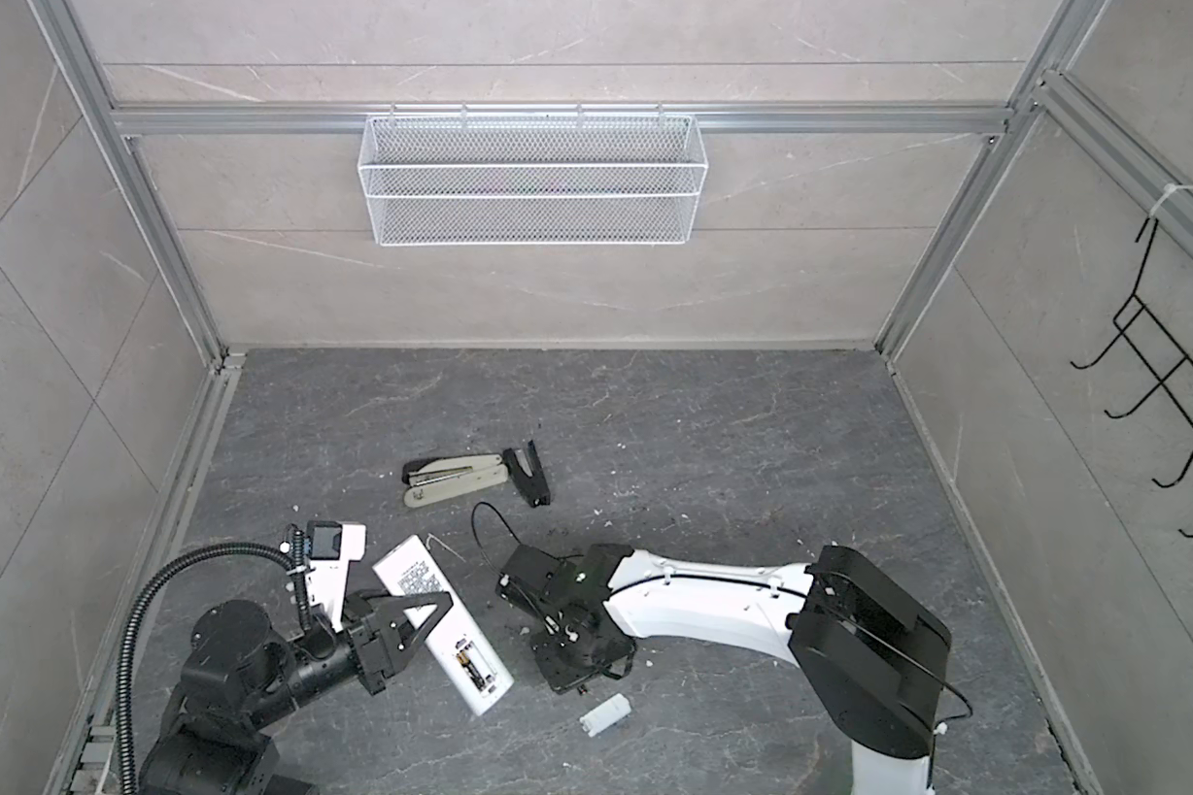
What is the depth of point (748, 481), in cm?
105.7
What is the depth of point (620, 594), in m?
0.612
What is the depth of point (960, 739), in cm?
83.0
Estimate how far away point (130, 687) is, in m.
0.516
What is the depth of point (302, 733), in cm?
83.2
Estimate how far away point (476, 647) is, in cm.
67.5
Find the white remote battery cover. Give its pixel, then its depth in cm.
(608, 712), 84.6 cm
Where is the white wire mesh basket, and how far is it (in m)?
(420, 189), 0.898 m
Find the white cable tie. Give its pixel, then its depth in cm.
(1171, 188), 70.9 cm
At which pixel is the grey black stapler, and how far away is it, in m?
(430, 479), 1.036 m
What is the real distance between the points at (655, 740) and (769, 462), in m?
0.454
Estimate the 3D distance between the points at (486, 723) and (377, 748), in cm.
12.8
